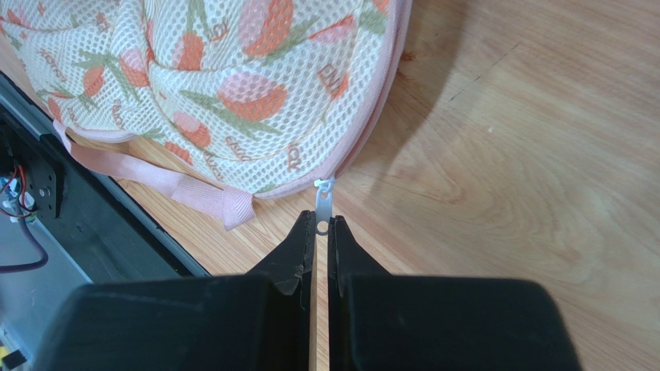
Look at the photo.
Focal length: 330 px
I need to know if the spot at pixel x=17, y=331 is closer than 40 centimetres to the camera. no
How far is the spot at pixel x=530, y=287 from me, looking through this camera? Depth: 3.4 centimetres.
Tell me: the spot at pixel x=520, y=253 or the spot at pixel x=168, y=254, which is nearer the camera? The spot at pixel x=520, y=253 is nearer the lens.
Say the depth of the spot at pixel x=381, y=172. The camera is 16.7 centimetres from the spot at pixel x=381, y=172.
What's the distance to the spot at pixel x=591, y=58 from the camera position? It's about 11.6 centimetres away.
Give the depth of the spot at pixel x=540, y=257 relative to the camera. It's roughly 14.0 centimetres from the lens.
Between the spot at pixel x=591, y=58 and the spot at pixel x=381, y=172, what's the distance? Somewhere around 9.2 centimetres.
